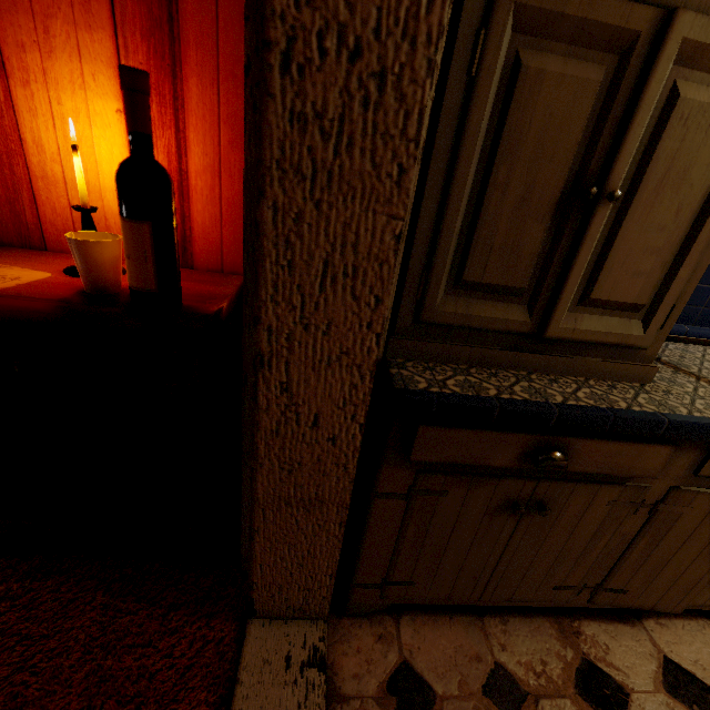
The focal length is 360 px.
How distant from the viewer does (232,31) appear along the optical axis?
37.5 inches

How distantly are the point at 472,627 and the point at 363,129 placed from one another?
135 centimetres

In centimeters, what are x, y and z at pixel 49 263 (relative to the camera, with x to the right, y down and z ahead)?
(-90, -27, 105)

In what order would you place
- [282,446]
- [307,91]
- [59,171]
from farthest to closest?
[59,171], [282,446], [307,91]

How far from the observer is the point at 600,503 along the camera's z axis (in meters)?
0.90

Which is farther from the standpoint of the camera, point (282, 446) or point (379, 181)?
point (282, 446)

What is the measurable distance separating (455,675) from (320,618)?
0.40m

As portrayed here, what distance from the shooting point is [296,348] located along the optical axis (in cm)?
64

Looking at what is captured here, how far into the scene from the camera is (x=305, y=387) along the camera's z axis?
0.67m

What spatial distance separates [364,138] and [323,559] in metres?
0.93

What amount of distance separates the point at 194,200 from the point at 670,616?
6.94ft

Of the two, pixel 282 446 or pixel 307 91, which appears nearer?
pixel 307 91

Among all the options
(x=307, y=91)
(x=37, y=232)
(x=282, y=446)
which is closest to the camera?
(x=307, y=91)

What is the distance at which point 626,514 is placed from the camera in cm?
93

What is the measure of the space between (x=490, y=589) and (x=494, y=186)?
3.55 feet

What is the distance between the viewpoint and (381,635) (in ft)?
3.41

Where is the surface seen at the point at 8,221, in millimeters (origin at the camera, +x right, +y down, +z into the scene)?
(-1097, -423, 1123)

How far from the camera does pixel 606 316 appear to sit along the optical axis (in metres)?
0.84

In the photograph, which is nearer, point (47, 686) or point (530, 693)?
point (47, 686)

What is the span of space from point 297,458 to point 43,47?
1.27 metres

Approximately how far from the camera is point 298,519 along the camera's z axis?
83cm

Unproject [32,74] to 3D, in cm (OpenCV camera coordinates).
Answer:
(-88, -76, 97)

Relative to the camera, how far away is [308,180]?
0.52 m
